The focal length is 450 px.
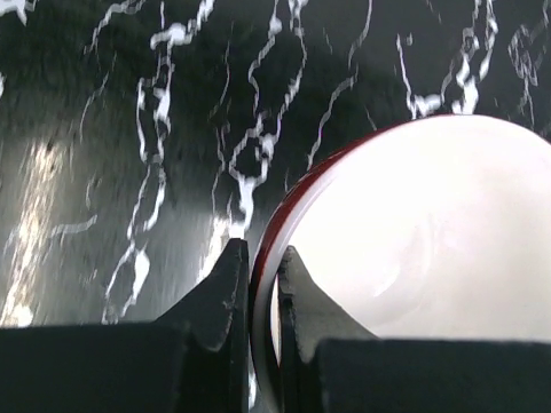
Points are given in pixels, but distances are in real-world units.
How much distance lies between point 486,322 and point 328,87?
165 mm

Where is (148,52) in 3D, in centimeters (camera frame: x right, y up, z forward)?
(-7.0, 8.5, 24.2)

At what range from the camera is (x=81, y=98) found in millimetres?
240

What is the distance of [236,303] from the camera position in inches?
3.90

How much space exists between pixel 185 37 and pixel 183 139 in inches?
2.23

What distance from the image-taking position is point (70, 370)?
0.106 ft

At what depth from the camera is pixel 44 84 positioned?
233 millimetres

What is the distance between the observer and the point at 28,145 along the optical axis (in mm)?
238

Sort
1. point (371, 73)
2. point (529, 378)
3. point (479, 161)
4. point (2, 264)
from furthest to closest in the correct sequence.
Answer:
1. point (371, 73)
2. point (2, 264)
3. point (479, 161)
4. point (529, 378)

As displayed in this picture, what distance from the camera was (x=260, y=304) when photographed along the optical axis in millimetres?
117

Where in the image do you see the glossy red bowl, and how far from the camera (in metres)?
(445, 238), 0.163 metres

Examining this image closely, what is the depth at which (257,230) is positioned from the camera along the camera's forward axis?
281mm

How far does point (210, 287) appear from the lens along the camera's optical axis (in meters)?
0.10

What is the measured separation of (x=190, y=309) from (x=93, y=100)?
19.1 cm

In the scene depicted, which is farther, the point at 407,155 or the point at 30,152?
the point at 30,152

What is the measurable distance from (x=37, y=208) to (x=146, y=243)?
0.06 m

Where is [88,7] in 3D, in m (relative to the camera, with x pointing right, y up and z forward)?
(-0.098, 0.105, 0.230)

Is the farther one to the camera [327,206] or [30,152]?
[30,152]
